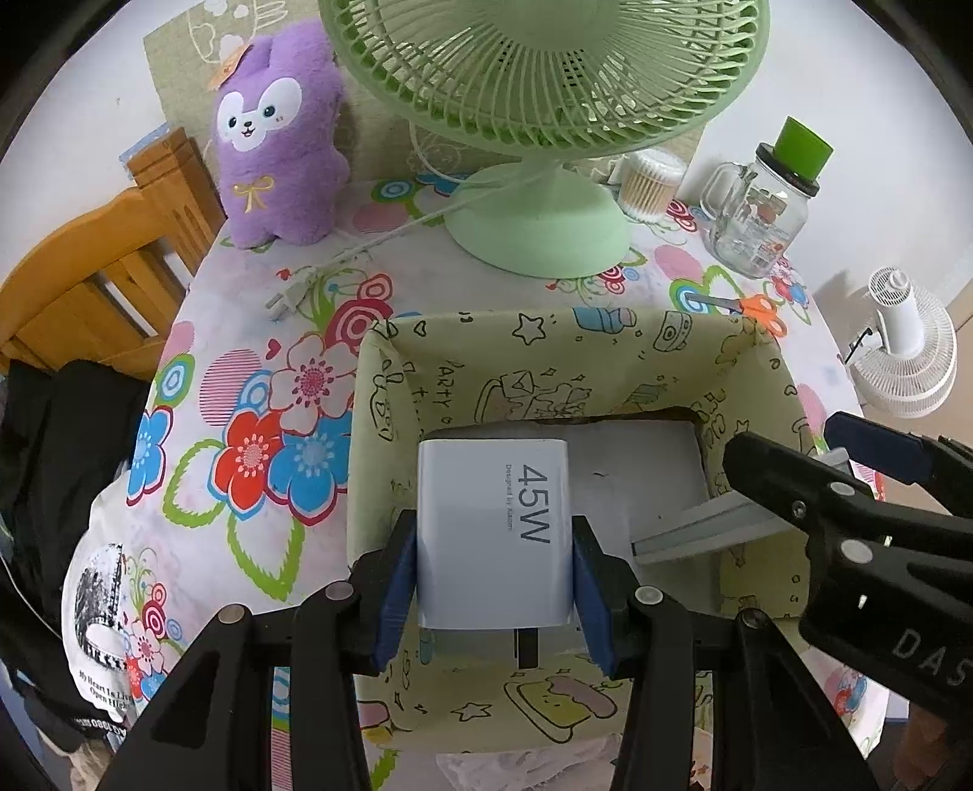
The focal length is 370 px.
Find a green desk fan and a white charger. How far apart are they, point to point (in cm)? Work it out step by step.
Green desk fan: pixel (559, 114), depth ~ 13.3 cm
White charger: pixel (494, 509), depth ~ 10.3 cm
Gap across the image ~ 17.8 cm
Depth gap = 13.3 - 10.3 = 3.0 cm
Distance = sqrt(gap across the image**2 + depth gap**2) = sqrt(17.8**2 + 3.0**2) = 18.1 cm
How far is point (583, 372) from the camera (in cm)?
16.8
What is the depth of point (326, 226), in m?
0.289
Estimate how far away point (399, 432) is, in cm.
14.8
